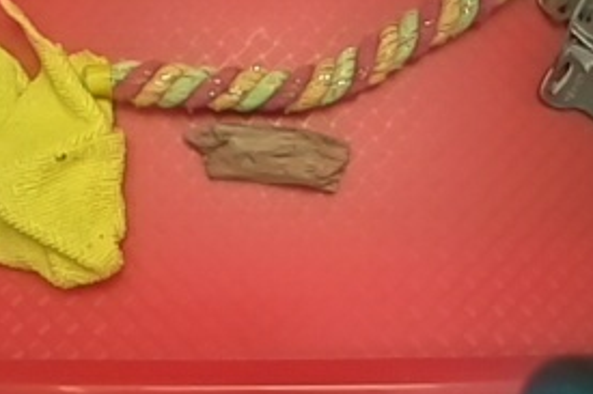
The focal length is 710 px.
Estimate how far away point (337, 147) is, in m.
0.29
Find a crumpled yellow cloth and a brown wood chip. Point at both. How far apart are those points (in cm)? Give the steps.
Crumpled yellow cloth: at (14, 162), depth ≈ 28.3 cm
Brown wood chip: at (272, 151), depth ≈ 28.6 cm
Offset across the image ≈ 10.3 cm
Depth offset = 28.6 − 28.3 = 0.3 cm
Distance = √(offset across the image² + depth offset²) = √(10.3² + 0.3²) = 10.3 cm
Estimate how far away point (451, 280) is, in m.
0.29
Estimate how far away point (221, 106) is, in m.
0.29
